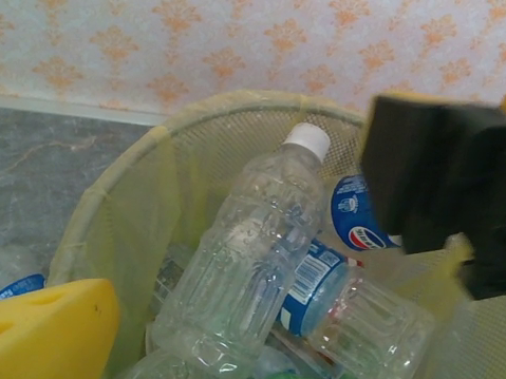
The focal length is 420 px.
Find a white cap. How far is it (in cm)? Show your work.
Position in the image: (306, 135)
Opposite edges: (292, 130), (328, 148)
Apparent size = sqrt((328 - 292)**2 + (148 - 130)**2) = 40 px
True size ~ 2.8 cm
Depth = focal length * true size / apparent size = 420 * 2.8 / 40 = 29.4 cm
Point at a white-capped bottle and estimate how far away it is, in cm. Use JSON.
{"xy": [214, 322], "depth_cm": 21.9}
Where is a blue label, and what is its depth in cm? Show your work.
Position in the image: (355, 225)
Opposite edges: (338, 183), (372, 248)
Apparent size = sqrt((372 - 338)**2 + (248 - 183)**2) = 73 px
True size ~ 5.2 cm
Depth = focal length * true size / apparent size = 420 * 5.2 / 73 = 29.9 cm
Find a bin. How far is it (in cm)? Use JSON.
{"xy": [158, 196], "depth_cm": 24.8}
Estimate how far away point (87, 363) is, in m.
0.08
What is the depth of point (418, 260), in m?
0.33
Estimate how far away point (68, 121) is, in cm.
55.5
